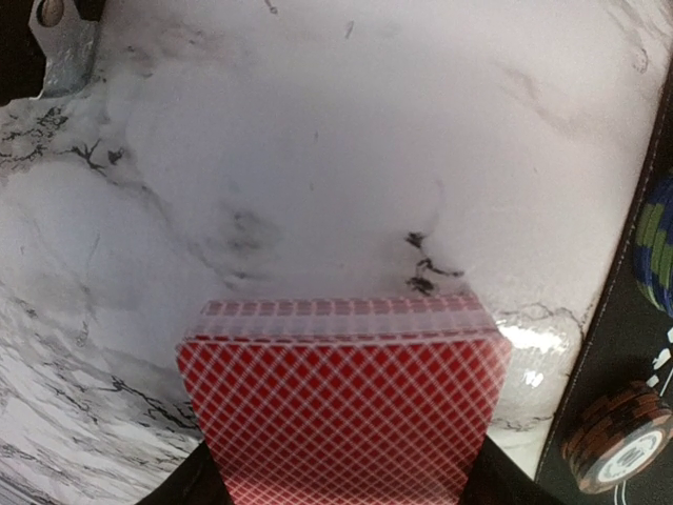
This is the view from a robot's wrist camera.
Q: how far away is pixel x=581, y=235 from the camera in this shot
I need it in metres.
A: Pixel x=581, y=235 sits about 0.068 metres away.
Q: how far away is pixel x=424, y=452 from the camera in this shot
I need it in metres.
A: Pixel x=424, y=452 sits about 0.067 metres away.
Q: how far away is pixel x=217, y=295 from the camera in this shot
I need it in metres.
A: Pixel x=217, y=295 sits about 0.075 metres away.
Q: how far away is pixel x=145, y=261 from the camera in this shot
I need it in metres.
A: Pixel x=145, y=261 sits about 0.073 metres away.
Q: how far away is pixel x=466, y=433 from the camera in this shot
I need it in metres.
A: Pixel x=466, y=433 sits about 0.066 metres away.
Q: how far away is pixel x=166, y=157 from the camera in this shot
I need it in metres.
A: Pixel x=166, y=157 sits about 0.064 metres away.
